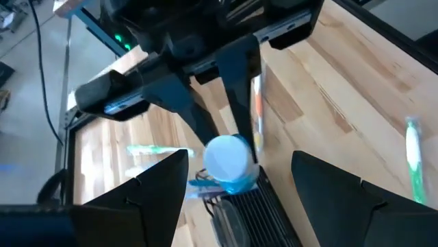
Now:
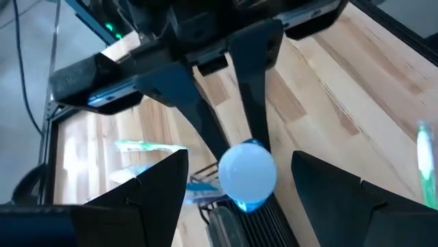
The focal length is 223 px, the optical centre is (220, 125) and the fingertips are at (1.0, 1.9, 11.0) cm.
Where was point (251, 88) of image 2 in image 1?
[236, 93]
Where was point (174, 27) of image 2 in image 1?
[170, 47]
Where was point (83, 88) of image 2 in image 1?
[101, 99]
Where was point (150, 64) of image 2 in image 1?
[153, 76]
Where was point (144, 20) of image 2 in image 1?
[147, 43]
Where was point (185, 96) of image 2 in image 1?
[182, 102]
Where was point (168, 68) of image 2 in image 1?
[167, 79]
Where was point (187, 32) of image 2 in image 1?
[180, 50]
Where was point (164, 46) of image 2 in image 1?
[164, 62]
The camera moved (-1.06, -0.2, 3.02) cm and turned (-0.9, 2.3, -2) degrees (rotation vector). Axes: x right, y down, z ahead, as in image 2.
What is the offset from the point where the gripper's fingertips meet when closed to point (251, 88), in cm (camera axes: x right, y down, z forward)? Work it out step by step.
In image 1: (236, 93)
Lens distortion: small
Without the rotation = (236, 93) rotated by (0.9, -2.3, 2) degrees = (228, 90)
Parallax in x = 228 - 251 = -23 px
Pixels from centre = 228 - 220 = 8 px
Depth = (focal length * move right - pixels from centre * move ahead) / parallax = (223 * (-1.06) - 8 * 3.02) / (-23) = (-236.38 - 24.16) / (-23) = -260.54 / (-23) = 11.3 cm
Right of the camera = (x - centre x) * depth / focal length = (251 - 220) * 11.3 / 223 = 1.6 cm
Down from the camera = (y - centre y) * depth / focal length = (88 - 125) * 11.3 / 223 = -1.9 cm
Offset = (right, down, depth) - fingertips = (1.6, -1.9, 11.3) - (1.0, 1.9, 11.0) = (0.6, -3.8, 0.3) cm
Between the fingers? no
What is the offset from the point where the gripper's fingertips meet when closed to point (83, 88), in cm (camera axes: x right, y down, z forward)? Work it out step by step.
In image 1: (101, 99)
Lens distortion: small, but the shift is too small to rely on once the turn is undone
Estimated depth ~ 12.0 cm
Right of the camera = (x - centre x) * depth / focal length = (83 - 220) * 12.0 / 223 = -7.4 cm
Down from the camera = (y - centre y) * depth / focal length = (88 - 125) * 12.0 / 223 = -2.0 cm
Offset = (right, down, depth) - fingertips = (-7.4, -2.0, 12.0) - (1.0, 1.9, 11.0) = (-8.4, -3.9, 1.0) cm
Between the fingers? no
